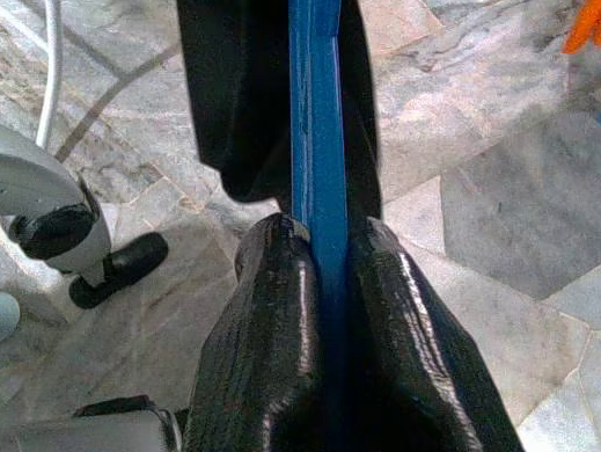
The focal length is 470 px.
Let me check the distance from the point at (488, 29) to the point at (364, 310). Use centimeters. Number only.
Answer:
111.5
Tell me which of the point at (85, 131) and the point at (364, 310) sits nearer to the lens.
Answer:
point at (364, 310)
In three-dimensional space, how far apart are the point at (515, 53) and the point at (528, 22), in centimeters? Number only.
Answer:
9.6
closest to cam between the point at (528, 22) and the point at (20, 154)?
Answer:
point at (20, 154)
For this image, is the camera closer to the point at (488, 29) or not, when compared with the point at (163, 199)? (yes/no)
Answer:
no
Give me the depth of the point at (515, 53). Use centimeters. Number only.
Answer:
99.5
